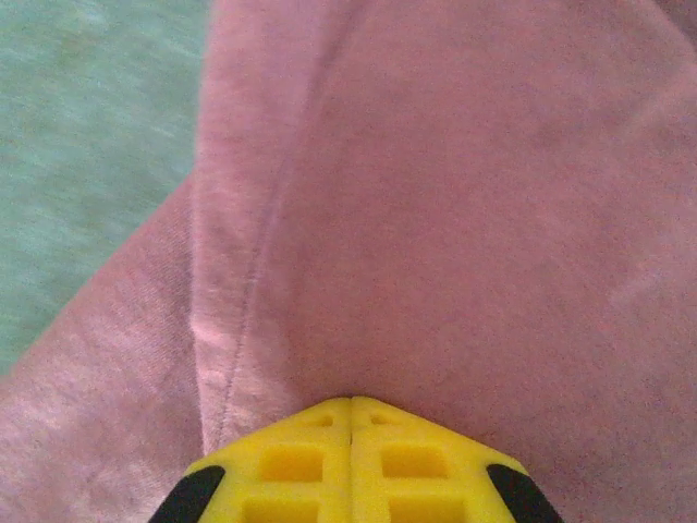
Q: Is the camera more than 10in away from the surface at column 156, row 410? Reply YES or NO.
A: NO
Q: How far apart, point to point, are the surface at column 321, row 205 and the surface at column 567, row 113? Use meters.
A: About 0.054m
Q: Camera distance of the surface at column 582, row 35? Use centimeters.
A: About 8.3cm
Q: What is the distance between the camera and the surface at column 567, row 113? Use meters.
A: About 0.085m
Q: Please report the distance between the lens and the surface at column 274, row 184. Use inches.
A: About 3.8in
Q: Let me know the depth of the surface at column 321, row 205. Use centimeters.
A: About 9.4cm
